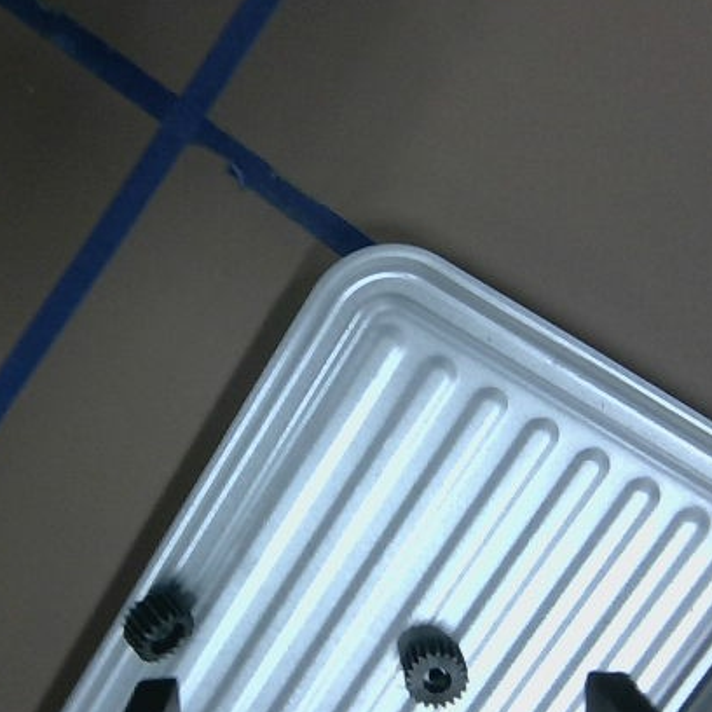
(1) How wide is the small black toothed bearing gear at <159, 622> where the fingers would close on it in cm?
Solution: 2.5 centimeters.
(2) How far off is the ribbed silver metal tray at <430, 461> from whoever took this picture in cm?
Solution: 27.2 centimeters.
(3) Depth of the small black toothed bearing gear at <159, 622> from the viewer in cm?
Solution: 26.5 centimeters.
